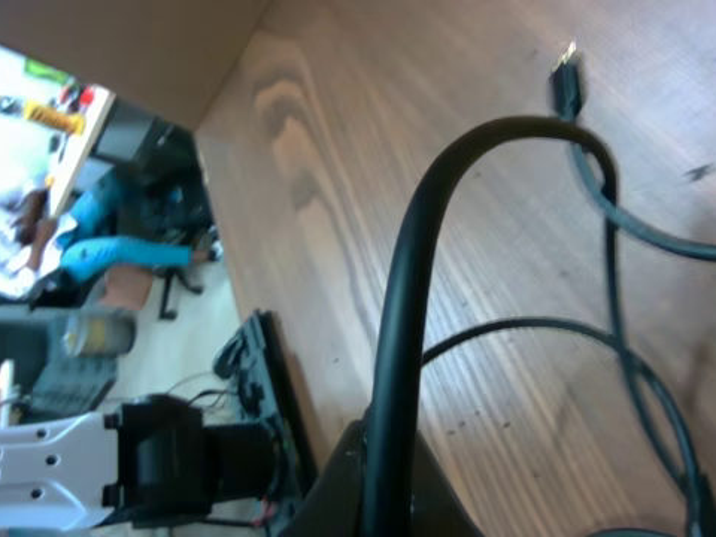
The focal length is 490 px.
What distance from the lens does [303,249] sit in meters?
0.50

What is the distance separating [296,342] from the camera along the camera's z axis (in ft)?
1.57

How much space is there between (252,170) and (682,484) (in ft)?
1.73

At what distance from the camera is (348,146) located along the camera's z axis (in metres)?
0.47

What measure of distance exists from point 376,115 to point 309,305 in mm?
190

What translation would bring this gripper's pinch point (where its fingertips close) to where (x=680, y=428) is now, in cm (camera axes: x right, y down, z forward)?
(15.5, 4.5, 13.4)

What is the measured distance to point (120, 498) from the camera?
1.025ft

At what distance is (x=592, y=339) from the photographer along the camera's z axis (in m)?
0.27

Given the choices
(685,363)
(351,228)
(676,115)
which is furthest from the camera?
(351,228)

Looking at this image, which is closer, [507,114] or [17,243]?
[507,114]

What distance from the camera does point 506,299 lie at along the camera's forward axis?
1.034 feet

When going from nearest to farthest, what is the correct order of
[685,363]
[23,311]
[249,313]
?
[685,363], [249,313], [23,311]

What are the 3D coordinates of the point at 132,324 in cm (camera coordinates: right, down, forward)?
(-127.5, 31.6, 280.7)

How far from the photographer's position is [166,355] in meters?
2.45

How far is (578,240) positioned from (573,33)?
14.3cm

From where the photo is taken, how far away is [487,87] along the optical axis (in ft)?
1.18

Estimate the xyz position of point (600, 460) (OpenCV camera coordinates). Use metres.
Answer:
(0.132, 0.104, 0.255)

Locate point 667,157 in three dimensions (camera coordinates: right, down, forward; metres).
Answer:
(0.172, -0.062, 0.257)

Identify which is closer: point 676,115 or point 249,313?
point 676,115

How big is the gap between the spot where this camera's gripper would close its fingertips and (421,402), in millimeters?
278

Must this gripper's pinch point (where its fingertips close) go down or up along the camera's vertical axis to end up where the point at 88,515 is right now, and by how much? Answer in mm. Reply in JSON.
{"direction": "down", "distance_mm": 113}

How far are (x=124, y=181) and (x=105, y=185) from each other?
3.20 inches

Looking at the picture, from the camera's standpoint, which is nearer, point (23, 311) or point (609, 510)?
point (609, 510)

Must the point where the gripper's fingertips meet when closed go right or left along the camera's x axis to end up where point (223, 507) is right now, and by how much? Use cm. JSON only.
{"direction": "left", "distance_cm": 11.1}

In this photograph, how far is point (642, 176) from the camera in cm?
26.5

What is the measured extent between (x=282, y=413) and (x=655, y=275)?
32.5cm

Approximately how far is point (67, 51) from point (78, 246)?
5.470ft
